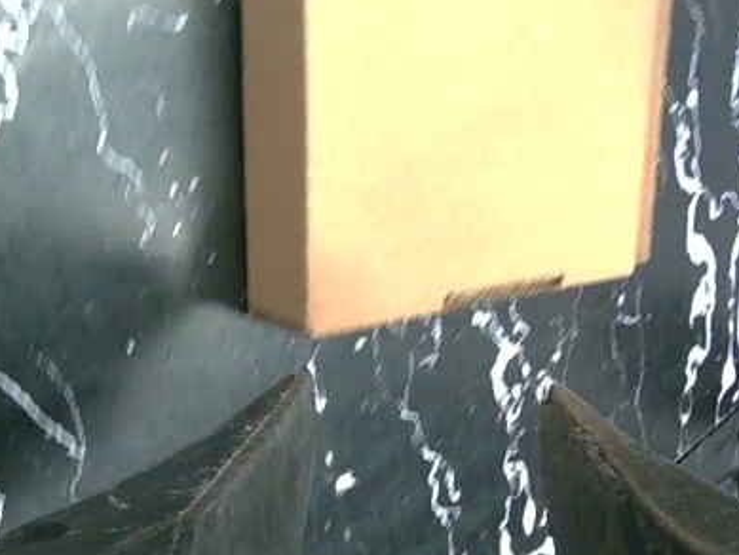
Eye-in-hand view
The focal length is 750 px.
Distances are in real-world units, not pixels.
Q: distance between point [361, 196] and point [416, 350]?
7.8 centimetres.
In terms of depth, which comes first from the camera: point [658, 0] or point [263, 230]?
Point [263, 230].
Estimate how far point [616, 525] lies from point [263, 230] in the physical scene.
11.8 centimetres.
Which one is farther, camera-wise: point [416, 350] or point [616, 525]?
Point [416, 350].
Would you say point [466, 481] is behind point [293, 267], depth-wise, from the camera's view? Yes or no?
Yes.
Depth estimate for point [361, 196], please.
17.3 centimetres.
